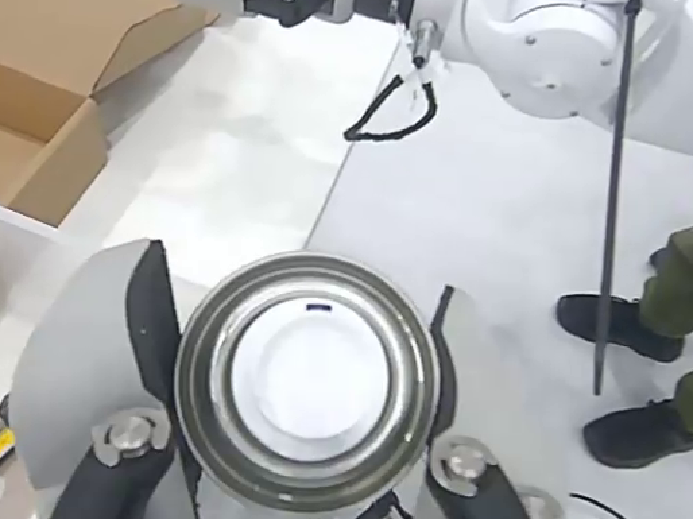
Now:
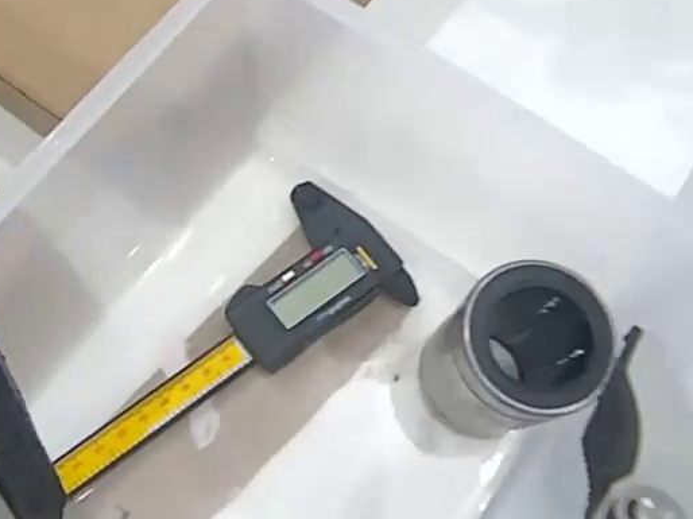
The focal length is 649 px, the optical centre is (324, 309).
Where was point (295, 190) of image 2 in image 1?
[35, 332]
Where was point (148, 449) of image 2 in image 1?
out of view
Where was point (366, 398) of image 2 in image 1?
hidden
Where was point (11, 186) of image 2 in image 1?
out of view
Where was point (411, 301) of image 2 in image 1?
hidden
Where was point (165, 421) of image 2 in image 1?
out of view
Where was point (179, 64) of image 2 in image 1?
out of view
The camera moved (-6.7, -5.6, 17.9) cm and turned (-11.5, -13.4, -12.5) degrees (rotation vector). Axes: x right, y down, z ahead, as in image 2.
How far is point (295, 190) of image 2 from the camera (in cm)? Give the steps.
In image 1: (35, 332)
Lens distortion: small
Corrected for the turn = (35, 332) rotated by (11.5, 13.4, 12.5) degrees = (213, 160)
Disparity in x = 213 - 295 = -82 px
Pixels from centre = 213 - 324 = -111 px
Depth = (focal length * move right - pixels from centre * move ahead) / disparity = (649 * (-6.7) - (-111) * 17.9) / (-82) = (-4348.3 - (-1986.9)) / (-82) = -2361.4 / (-82) = 28.8 cm
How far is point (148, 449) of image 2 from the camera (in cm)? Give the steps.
In image 1: out of view, so can't triangulate
Depth: about 25.7 cm
